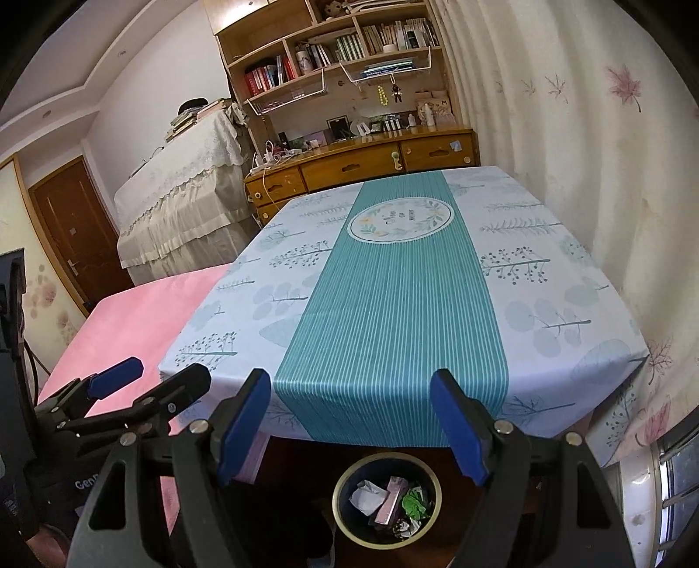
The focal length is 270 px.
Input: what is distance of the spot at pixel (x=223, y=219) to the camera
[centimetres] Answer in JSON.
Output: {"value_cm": 130.4}
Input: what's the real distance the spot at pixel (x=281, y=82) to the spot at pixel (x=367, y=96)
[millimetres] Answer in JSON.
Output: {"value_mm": 522}
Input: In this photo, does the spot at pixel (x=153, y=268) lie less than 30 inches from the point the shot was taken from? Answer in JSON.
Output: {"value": false}
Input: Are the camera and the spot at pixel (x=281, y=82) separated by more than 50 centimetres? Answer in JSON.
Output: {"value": true}
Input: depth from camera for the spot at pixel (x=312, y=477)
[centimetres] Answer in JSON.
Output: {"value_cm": 73.9}
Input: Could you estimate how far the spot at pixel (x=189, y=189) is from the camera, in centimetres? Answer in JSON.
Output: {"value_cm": 128.3}
